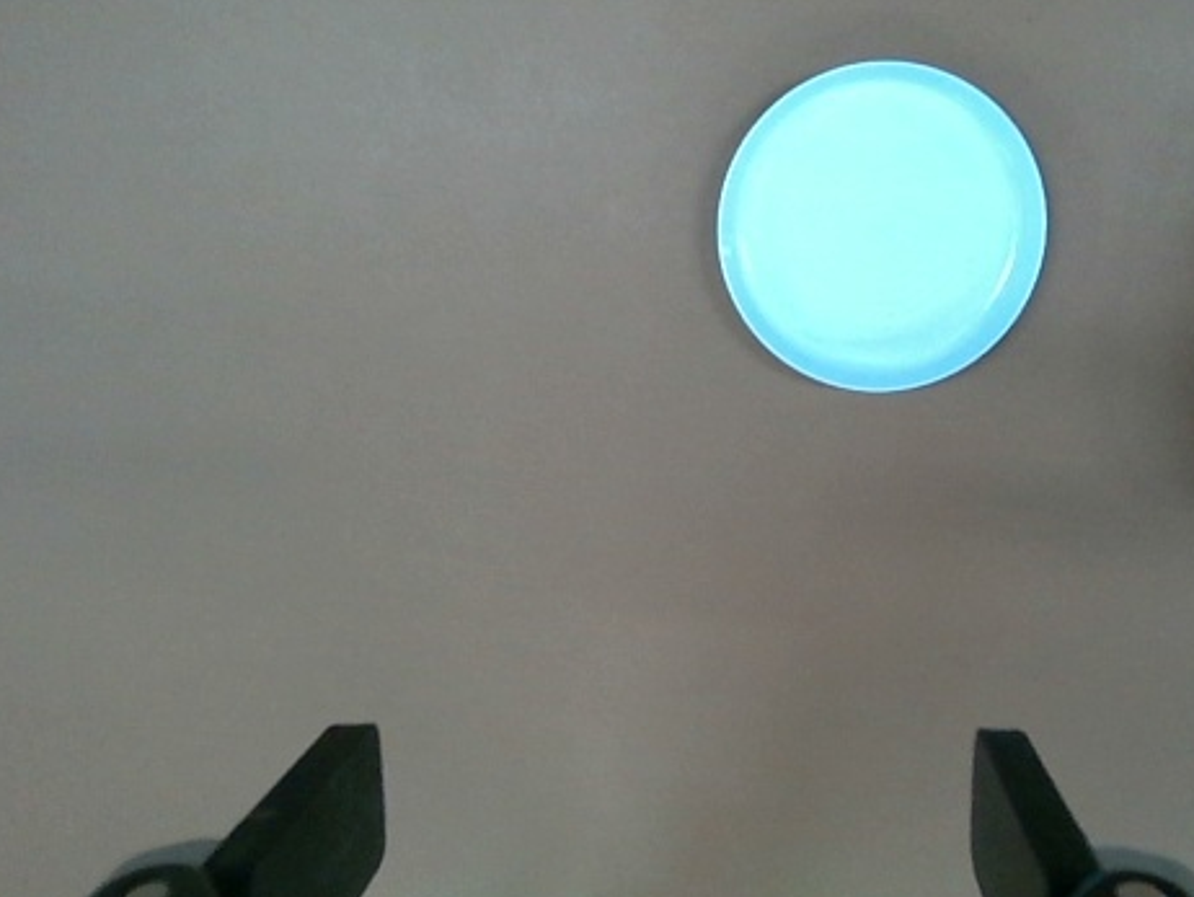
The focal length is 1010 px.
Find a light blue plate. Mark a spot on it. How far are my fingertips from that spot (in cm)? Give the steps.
Where the fingertips would meet: at (676, 785), depth ≈ 16.4 cm
Light blue plate: at (882, 202), depth ≈ 57.9 cm
Forward = object depth - fingertip depth = 57.9 - 16.4 = 41.5 cm
Right of the fingertips ≈ 9.3 cm
Down from the fingertips ≈ -18.0 cm
Distance = sqrt(forward^2 + right^2 + down^2) = sqrt(41.5^2 + 9.3^2 + (-18.0)^2) = 46.2 cm
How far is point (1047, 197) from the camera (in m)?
0.579
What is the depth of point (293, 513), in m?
0.648
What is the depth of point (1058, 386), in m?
0.601
